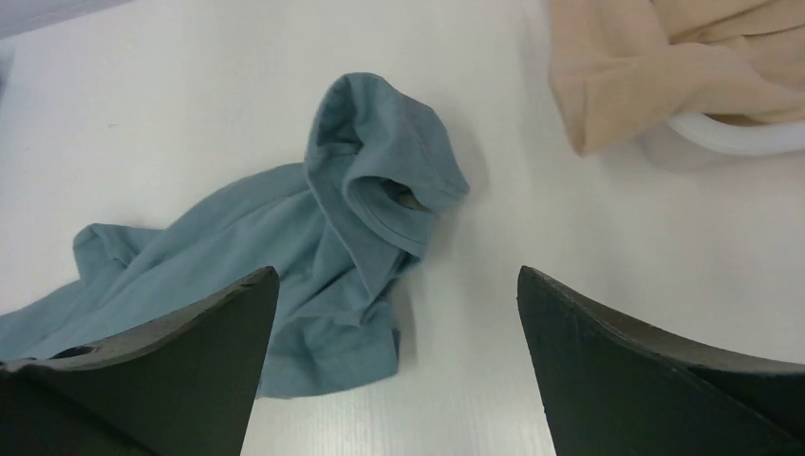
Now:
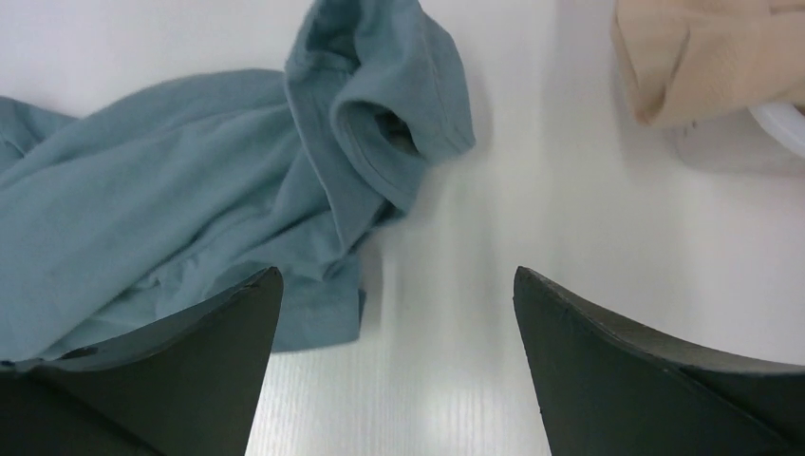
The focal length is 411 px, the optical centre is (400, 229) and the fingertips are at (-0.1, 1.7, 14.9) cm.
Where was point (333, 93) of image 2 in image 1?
[343, 174]
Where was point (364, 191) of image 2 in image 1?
[382, 246]
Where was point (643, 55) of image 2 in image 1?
[567, 102]
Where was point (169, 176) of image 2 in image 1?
[232, 262]
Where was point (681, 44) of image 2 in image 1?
[583, 92]
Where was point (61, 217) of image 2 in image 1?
[157, 307]
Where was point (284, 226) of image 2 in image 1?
[323, 285]
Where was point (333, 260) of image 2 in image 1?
[365, 307]
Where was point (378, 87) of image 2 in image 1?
[374, 164]
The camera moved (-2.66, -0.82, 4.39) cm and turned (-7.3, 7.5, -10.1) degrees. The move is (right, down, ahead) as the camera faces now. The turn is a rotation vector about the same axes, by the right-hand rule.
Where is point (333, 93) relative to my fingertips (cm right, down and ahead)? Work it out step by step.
Same point in image 1: (343, 174)
Lens distortion: small
Without the rotation = (343, 174) rotated by (7.3, -7.5, 10.1) degrees = (301, 103)
Shift in x = 301 − 333 = -32 px
Pixels from centre = 301 − 400 = -99 px
Depth = (focal length × move right − pixels from centre × move ahead) ÷ shift = (411 × (-2.66) − (-99) × 4.39) ÷ (-32) = (-1093.26 − (-434.61)) ÷ (-32) = -658.65 ÷ (-32) = 20.6 cm
Right of the camera = (x − centre x) × depth ÷ focal length = (333 − 400) × 20.6 ÷ 411 = -3.4 cm
Down from the camera = (y − centre y) × depth ÷ focal length = (93 − 229) × 20.6 ÷ 411 = -6.8 cm
Offset = (right, down, depth) − fingertips = (-3.4, -6.8, 20.6) − (-0.1, 1.7, 14.9) = (-3.3, -8.5, 5.7) cm
Between the fingers? no
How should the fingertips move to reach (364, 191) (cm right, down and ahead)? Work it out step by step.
Same point in image 1: (382, 246)
Lens distortion: small
Without the rotation = (382, 246) rotated by (7.3, -7.5, 10.1) degrees = (329, 185)
Shift in x = 329 − 364 = -35 px
Pixels from centre = 329 − 400 = -71 px
Depth = (focal length × move right − pixels from centre × move ahead) ÷ shift = (411 × (-2.66) − (-71) × 4.39) ÷ (-35) = (-1093.26 − (-311.69)) ÷ (-35) = -781.57 ÷ (-35) = 22.3 cm
Right of the camera = (x − centre x) × depth ÷ focal length = (364 − 400) × 22.3 ÷ 411 = -2.0 cm
Down from the camera = (y − centre y) × depth ÷ focal length = (191 − 229) × 22.3 ÷ 411 = -2.1 cm
Offset = (right, down, depth) − fingertips = (-2.0, -2.1, 22.3) − (-0.1, 1.7, 14.9) = (-1.9, -3.8, 7.4) cm
Between the fingers? no
